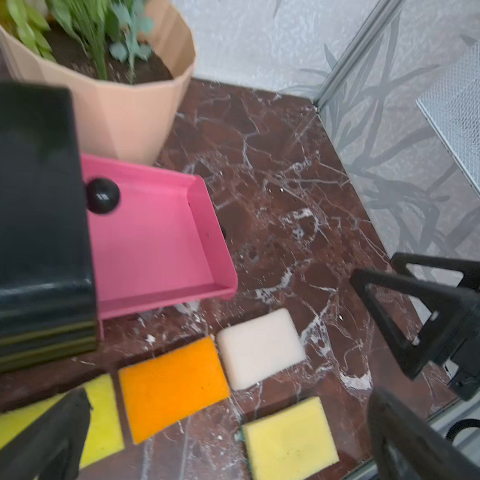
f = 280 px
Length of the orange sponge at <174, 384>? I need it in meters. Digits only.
0.114
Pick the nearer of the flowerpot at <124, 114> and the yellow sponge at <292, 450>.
flowerpot
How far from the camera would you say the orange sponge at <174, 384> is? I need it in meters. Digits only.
0.316
